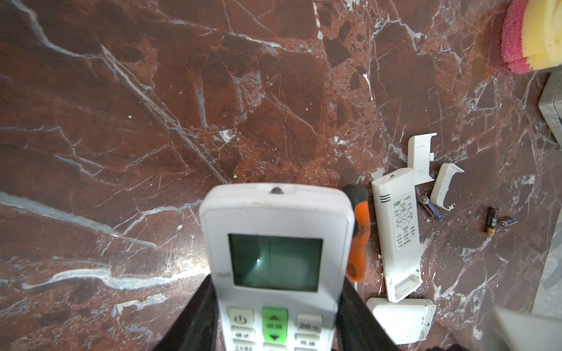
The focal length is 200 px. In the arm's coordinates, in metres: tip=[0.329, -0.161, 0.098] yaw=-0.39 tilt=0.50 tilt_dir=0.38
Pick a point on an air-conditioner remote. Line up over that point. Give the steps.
Air-conditioner remote: at (275, 231)
Going straight down, the gripper lands at: (278, 288)
Offset right in the image: about -0.009 m
Offset up in the image: about 0.035 m
Image right, in the arm's axes = (cos(yaw), sin(yaw)) = (cos(-0.39), sin(-0.39)) = (0.925, -0.380)
Image up, in the arm's axes = (-sin(yaw), cos(yaw)) = (0.380, 0.925)
Move = offset right * image right + offset up * image up = -0.009 * (0.925, -0.380) + 0.035 * (0.380, 0.925) = (0.005, 0.036) m
Target = tip + move = (0.329, -0.161) + (0.005, 0.036) = (0.334, -0.125) m
Distance to move = sqrt(0.005^2 + 0.036^2) = 0.036 m
Already lined up (within 0.02 m)? 0.036 >= 0.02, so no
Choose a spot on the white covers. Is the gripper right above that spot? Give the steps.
White covers: at (443, 185)
Going straight down, the gripper lands at: (278, 288)
Offset right in the image: about 0.267 m
Offset up in the image: about 0.016 m
Image right, in the arm's axes = (cos(yaw), sin(yaw)) = (cos(-0.39), sin(-0.39)) = (0.925, -0.380)
Image up, in the arm's axes = (-sin(yaw), cos(yaw)) = (0.380, 0.925)
Move = offset right * image right + offset up * image up = 0.267 * (0.925, -0.380) + 0.016 * (0.380, 0.925) = (0.253, -0.087) m
Target = tip + move = (0.329, -0.161) + (0.253, -0.087) = (0.582, -0.248) m
Distance to move = sqrt(0.253^2 + (-0.087)^2) = 0.268 m
Lined up (within 0.02 m)? 0.268 >= 0.02, so no
